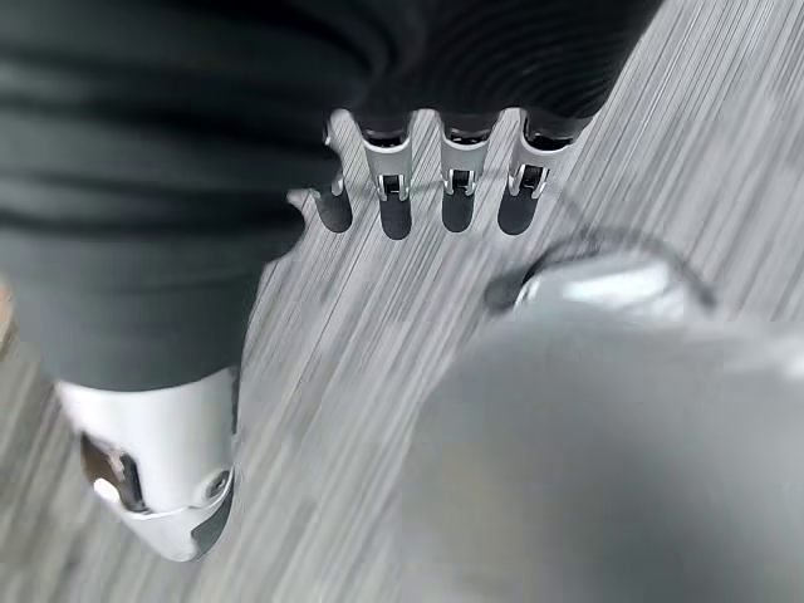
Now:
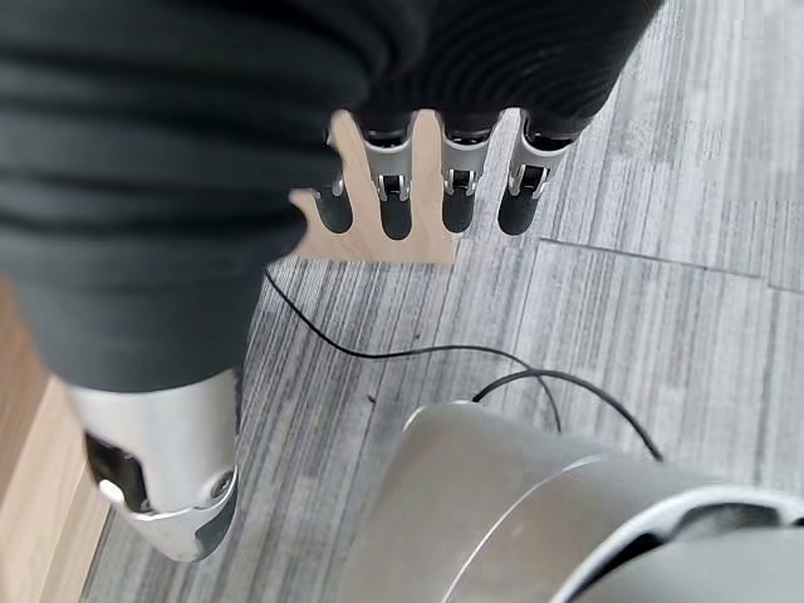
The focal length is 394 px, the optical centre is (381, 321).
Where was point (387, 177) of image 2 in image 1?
on the gripper
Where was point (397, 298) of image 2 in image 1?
hidden
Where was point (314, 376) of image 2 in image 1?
hidden
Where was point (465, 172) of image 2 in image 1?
on the gripper
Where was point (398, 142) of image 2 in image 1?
on the gripper
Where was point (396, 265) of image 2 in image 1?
hidden
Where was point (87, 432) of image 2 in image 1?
on the gripper
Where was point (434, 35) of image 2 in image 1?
on the gripper
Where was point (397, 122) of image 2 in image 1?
on the gripper
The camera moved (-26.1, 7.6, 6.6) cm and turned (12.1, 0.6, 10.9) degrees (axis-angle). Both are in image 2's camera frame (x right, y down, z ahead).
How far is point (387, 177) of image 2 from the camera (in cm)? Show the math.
Match in image 1: it moves with the camera, so can't triangulate
Estimated depth ≈ 15.1 cm
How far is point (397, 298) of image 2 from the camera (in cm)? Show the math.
Match in image 1: hidden, so can't triangulate
Estimated depth ≈ 59.3 cm
